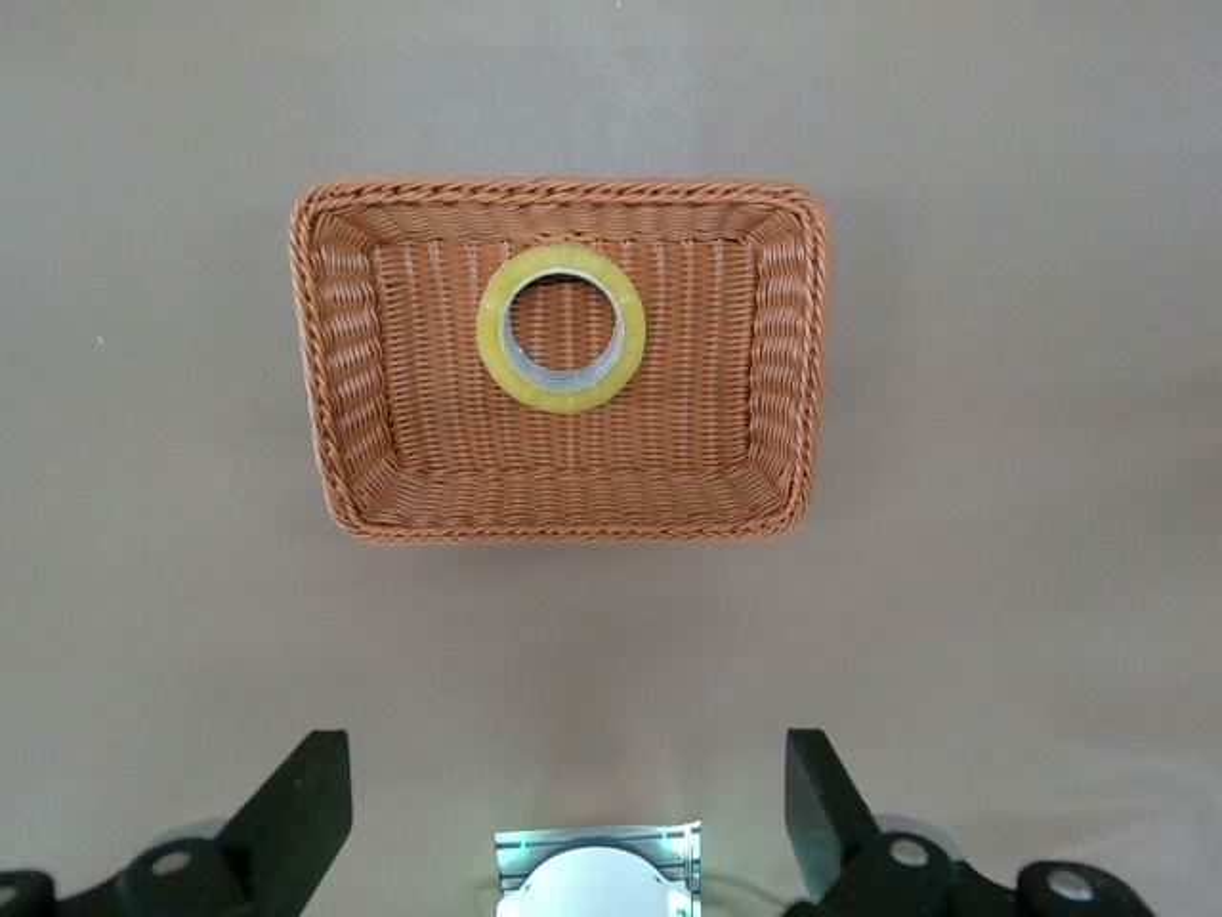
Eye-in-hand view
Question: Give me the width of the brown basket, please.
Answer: 241 millimetres

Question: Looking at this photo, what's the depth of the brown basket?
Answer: 574 millimetres

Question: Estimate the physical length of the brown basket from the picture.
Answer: 343 millimetres

